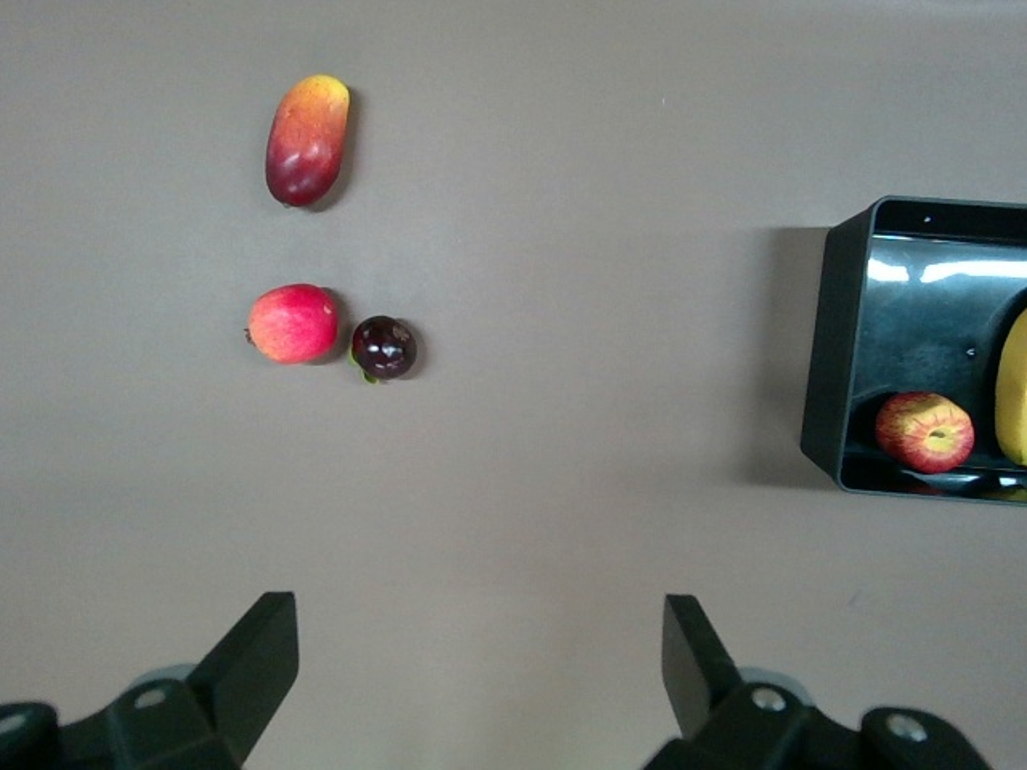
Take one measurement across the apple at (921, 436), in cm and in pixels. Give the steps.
Real size: about 6.8 cm
Edge pixels: (903, 463), (948, 399)
Apparent size = sqrt((948 - 903)^2 + (463 - 399)^2) = 78 px
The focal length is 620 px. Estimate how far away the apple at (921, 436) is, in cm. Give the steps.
Depth = focal length * real size / apparent size = 620 * 6.8 / 78 = 54.1 cm
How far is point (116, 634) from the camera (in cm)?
67.7
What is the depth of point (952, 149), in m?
0.57
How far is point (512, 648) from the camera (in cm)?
65.5
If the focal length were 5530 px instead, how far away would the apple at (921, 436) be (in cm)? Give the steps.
Depth = focal length * real size / apparent size = 5530 * 6.8 / 78 = 482.1 cm
